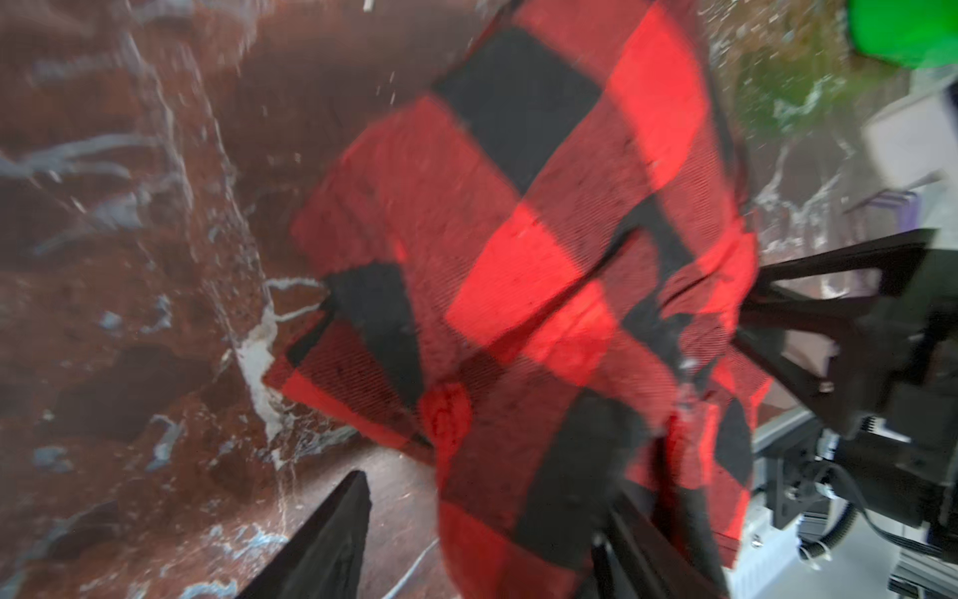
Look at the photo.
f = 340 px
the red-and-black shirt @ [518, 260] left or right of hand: Right.
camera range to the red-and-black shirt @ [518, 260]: 3.5 inches.
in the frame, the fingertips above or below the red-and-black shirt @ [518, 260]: Below.
